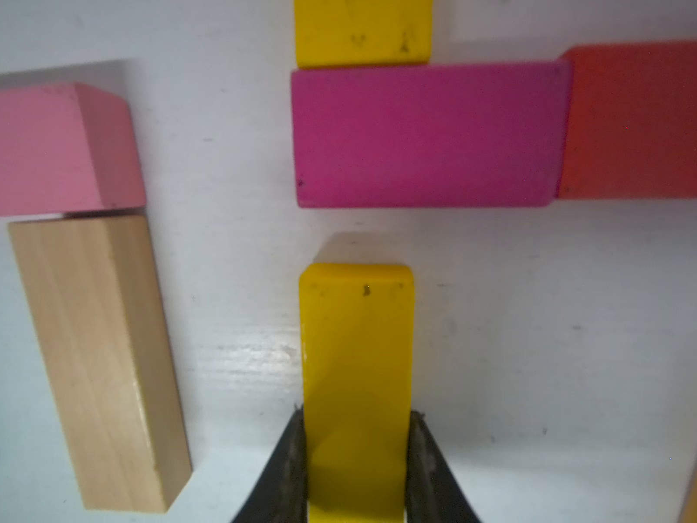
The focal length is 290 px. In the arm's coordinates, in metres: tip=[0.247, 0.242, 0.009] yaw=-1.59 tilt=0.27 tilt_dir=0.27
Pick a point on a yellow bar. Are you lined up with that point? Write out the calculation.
Yellow bar: pixel (362, 32)
Where the gripper would land: (366, 430)
Error right in the image ~ -0.002 m
Error up in the image ~ 0.101 m
Image right, in the arm's axes = (cos(yaw), sin(yaw)) = (cos(-1.59), sin(-1.59)) = (-0.019, -1.000)
Image up, in the arm's axes = (-sin(yaw), cos(yaw)) = (1.000, -0.019)
Move = error right * image right + error up * image up = -0.002 * (-0.019, -1.000) + 0.101 * (1.000, -0.019) = (0.101, 0.000) m
Target = tip + move = (0.247, 0.242) + (0.101, 0.000) = (0.348, 0.242) m
Length of the move = sqrt(0.101**2 + 0.000**2) = 0.101 m
Lined up (within 0.02 m)? 0.101 >= 0.02, so no
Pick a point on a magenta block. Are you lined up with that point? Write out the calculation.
Magenta block: pixel (426, 136)
Where the gripper would land: (366, 430)
Error right in the image ~ 0.012 m
Error up in the image ~ 0.081 m
Image right, in the arm's axes = (cos(yaw), sin(yaw)) = (cos(-1.59), sin(-1.59)) = (-0.019, -1.000)
Image up, in the arm's axes = (-sin(yaw), cos(yaw)) = (1.000, -0.019)
Move = error right * image right + error up * image up = 0.012 * (-0.019, -1.000) + 0.081 * (1.000, -0.019) = (0.081, -0.014) m
Target = tip + move = (0.247, 0.242) + (0.081, -0.014) = (0.328, 0.228) m
Length of the move = sqrt(0.081**2 + (-0.014)**2) = 0.082 m
Lined up (within 0.02 m)? 0.082 >= 0.02, so no
